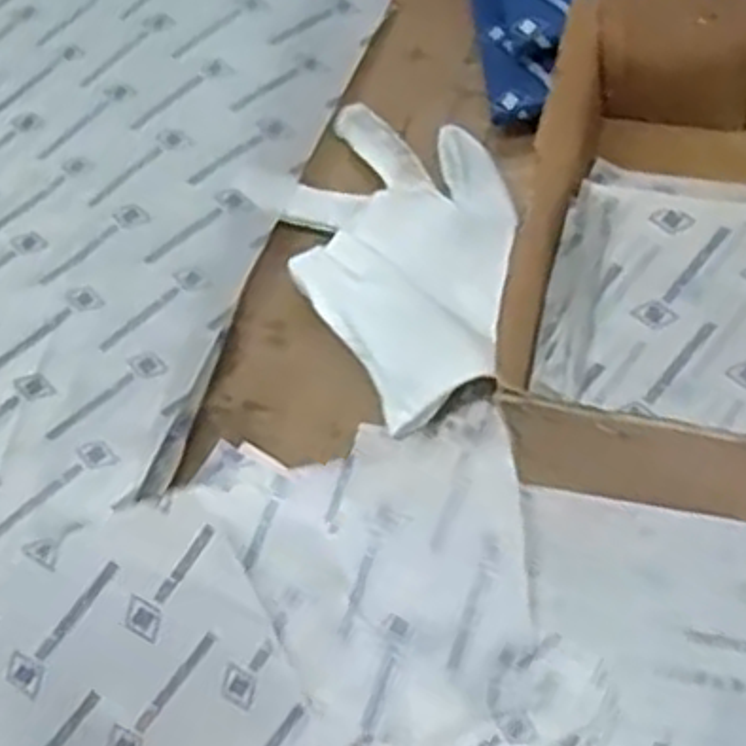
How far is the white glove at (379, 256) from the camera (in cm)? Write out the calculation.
Endpoints: (334, 123), (495, 375)
Actual size ~ 14.2 cm
Size in pixels = sqrt((495 - 334)**2 + (375 - 123)**2) = 299 px
Focal length ~ 1160 px
Distance from the camera = focal length * actual size / size in pixels = 1160 * 14.2 / 299 = 55.1 cm
